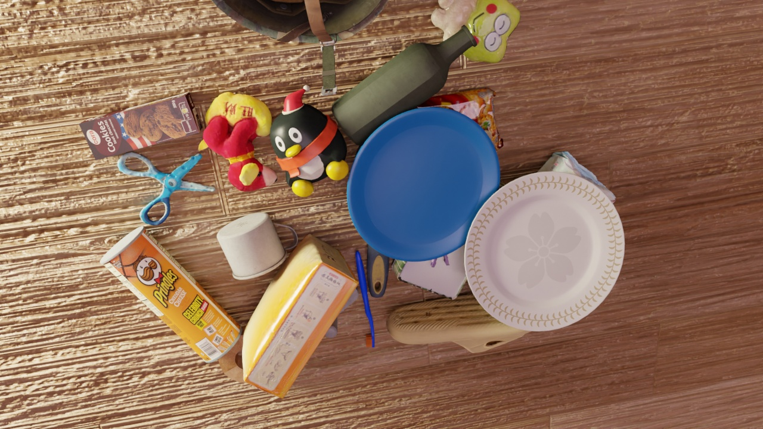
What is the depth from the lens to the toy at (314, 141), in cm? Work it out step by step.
Edges: (293, 92), (338, 181)
True span across the line of sight ≈ 13.5 cm
Span in pixels = √((338 − 293)² + (181 − 92)²) = 100 px
Focal length ≈ 550 px
Distance from the camera = focal length × true span ÷ span in pixels = 550 × 13.5 ÷ 100 = 74.2 cm
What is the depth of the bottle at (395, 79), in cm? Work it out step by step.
Edges: (341, 129), (471, 32)
True span across the line of sight ≈ 21.7 cm
Span in pixels = √((471 − 341)² + (129 − 32)²) = 162 px
Distance from the camera = focal length × true span ÷ span in pixels = 550 × 21.7 ÷ 162 = 73.7 cm
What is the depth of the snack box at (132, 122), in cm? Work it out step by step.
Edges: (87, 142), (194, 112)
True span across the line of sight ≈ 14.9 cm
Span in pixels = √((194 − 87)² + (142 − 112)²) = 111 px
Distance from the camera = focal length × true span ÷ span in pixels = 550 × 14.9 ÷ 111 = 73.8 cm
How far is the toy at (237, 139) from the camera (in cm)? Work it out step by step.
Edges: (238, 93), (239, 190)
True span across the line of sight ≈ 13.3 cm
Span in pixels = √((239 − 238)² + (190 − 93)²) = 97 px
Distance from the camera = focal length × true span ÷ span in pixels = 550 × 13.3 ÷ 97 = 75.4 cm
